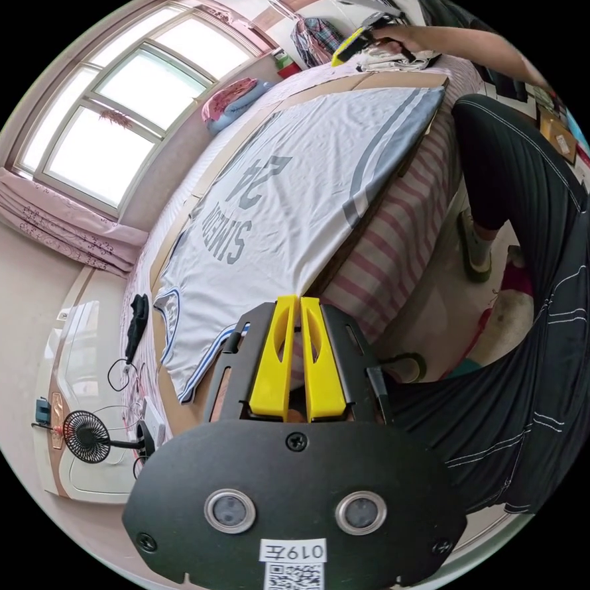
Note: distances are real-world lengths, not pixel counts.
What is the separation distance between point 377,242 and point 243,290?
263 millimetres

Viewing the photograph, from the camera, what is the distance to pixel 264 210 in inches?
16.23

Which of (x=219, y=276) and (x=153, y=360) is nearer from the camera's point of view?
(x=219, y=276)

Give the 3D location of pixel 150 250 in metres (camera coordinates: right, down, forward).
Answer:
(-1.405, -0.444, 1.466)

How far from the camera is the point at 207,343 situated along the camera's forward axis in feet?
1.238

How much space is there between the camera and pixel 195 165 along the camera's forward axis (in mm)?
1719

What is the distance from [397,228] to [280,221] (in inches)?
8.86

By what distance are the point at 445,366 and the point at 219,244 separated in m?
1.085

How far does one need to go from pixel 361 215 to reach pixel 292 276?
145 mm

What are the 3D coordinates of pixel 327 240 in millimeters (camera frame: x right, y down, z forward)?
(50, -84, 280)

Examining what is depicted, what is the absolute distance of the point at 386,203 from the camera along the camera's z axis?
280mm

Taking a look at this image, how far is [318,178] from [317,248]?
175 millimetres

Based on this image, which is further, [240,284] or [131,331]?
[131,331]

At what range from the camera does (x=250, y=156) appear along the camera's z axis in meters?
0.623

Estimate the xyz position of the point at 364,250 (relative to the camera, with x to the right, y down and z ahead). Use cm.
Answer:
(11.5, -7.2, 29.0)

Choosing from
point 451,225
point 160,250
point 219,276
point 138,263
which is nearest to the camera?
point 219,276

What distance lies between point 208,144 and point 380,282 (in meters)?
2.881

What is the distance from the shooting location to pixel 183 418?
1.214ft

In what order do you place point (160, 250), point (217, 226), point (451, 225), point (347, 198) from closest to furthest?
point (347, 198) → point (217, 226) → point (451, 225) → point (160, 250)

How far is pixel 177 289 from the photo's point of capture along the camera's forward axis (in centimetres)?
59.9

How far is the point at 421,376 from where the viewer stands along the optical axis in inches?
27.34

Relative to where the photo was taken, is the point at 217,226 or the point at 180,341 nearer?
the point at 180,341

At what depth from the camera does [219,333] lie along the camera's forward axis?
0.363 meters
